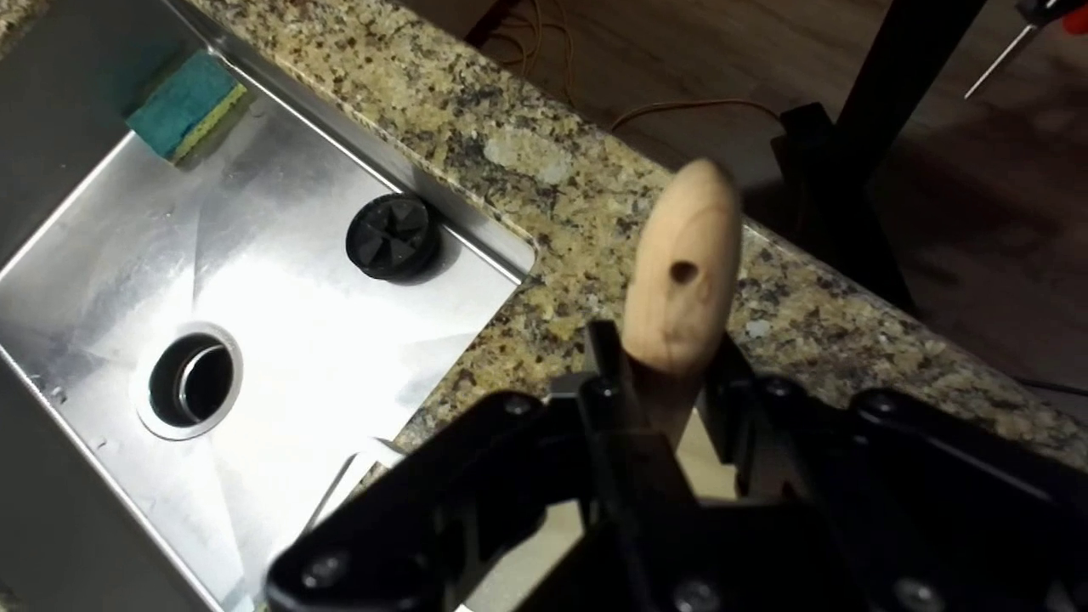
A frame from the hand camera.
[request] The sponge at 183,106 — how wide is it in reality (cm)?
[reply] roughly 7.8 centimeters
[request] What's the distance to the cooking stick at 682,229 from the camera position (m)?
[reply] Depth: 0.145 meters.
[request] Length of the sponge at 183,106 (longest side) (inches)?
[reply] around 4.4 inches
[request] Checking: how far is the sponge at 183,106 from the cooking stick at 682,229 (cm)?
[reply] approx 67.6 centimeters
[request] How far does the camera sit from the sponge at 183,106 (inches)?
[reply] Estimated at 25.5 inches.
